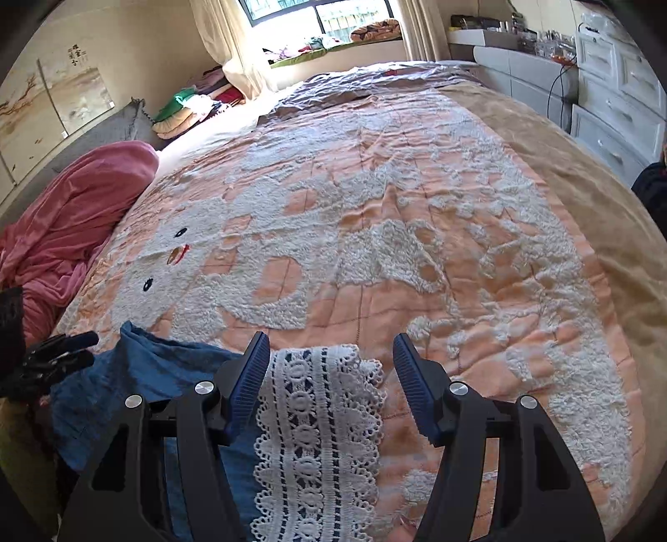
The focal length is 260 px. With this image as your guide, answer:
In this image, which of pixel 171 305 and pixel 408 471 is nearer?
pixel 408 471

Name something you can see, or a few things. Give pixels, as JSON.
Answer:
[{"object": "pink blanket", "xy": [70, 217]}]

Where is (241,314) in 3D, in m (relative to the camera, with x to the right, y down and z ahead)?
(-0.084, 0.038, 0.225)

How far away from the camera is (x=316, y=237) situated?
26.0 cm

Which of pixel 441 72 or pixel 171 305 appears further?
pixel 441 72

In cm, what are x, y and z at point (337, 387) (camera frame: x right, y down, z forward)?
(0.3, 5.9, 12.3)

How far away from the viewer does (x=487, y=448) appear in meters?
0.098

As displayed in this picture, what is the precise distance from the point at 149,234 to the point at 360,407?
0.556 meters

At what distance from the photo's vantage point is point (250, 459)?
0.122 meters

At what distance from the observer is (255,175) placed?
16.81 inches

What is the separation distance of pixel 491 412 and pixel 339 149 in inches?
16.12

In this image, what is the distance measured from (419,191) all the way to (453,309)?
0.136 m

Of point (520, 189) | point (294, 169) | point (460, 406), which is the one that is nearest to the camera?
point (460, 406)

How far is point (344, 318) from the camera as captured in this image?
18.8cm

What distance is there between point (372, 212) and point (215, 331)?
193 mm

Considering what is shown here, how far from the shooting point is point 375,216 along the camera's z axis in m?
0.245

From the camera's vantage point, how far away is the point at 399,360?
104 millimetres

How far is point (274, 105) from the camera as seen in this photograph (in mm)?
907
